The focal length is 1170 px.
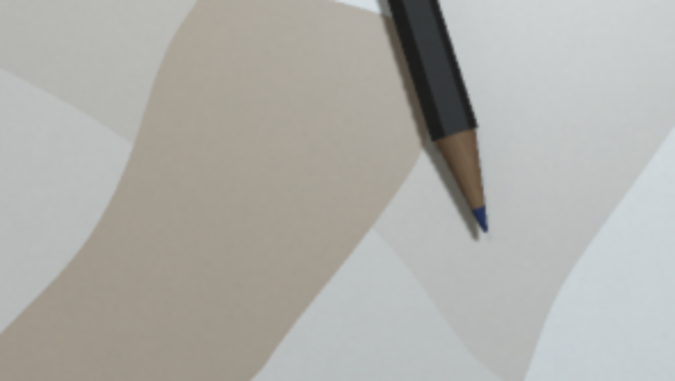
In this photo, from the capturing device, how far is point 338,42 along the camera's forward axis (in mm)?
221

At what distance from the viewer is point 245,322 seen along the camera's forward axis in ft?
0.718

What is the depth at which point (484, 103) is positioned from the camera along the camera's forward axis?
0.725ft

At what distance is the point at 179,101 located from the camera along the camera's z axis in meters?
0.220

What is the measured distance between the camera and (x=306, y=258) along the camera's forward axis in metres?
0.219
